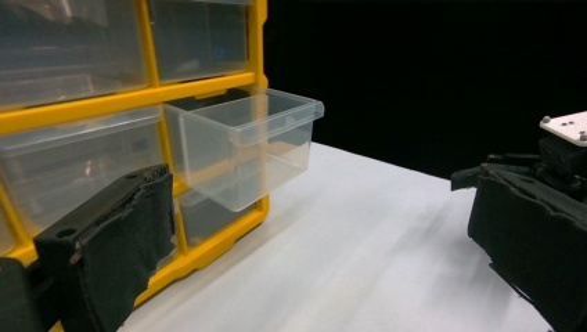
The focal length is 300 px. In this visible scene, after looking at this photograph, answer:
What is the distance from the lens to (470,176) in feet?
1.19

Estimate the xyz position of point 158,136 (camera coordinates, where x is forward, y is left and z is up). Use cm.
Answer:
(28.1, 12.7, 2.8)

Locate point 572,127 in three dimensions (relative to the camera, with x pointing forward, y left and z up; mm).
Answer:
(306, -286, 39)

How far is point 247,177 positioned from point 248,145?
36 mm

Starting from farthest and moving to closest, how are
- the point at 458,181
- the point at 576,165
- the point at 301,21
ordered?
1. the point at 301,21
2. the point at 458,181
3. the point at 576,165

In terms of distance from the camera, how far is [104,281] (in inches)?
2.49

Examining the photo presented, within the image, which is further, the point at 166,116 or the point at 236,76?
the point at 236,76

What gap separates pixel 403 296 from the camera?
0.33 m

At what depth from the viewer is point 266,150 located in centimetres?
26.6

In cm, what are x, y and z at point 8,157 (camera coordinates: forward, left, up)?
(19.7, 18.8, 0.6)

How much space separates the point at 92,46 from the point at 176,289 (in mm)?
254

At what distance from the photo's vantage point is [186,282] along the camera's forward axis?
342 mm

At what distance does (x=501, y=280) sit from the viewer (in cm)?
35.5

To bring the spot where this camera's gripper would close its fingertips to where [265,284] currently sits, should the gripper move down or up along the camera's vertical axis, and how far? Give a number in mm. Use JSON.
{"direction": "down", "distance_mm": 128}

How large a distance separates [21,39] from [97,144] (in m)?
0.08

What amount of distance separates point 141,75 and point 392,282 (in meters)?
0.34

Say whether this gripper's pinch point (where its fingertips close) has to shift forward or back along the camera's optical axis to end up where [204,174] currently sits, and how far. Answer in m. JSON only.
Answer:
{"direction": "forward", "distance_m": 0.159}

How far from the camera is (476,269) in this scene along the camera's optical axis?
0.37 m

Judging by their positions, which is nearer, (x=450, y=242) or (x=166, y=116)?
(x=166, y=116)

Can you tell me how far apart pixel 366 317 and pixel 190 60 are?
31.2 cm

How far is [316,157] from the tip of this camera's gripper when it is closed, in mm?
544

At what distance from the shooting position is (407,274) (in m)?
0.36

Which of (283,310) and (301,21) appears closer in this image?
(283,310)

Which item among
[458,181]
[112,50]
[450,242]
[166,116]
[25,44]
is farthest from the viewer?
[450,242]

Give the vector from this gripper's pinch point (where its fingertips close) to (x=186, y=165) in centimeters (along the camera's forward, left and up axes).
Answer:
(17.2, 11.2, 0.8)

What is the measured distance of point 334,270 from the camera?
0.36 meters

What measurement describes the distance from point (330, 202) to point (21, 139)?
0.39m
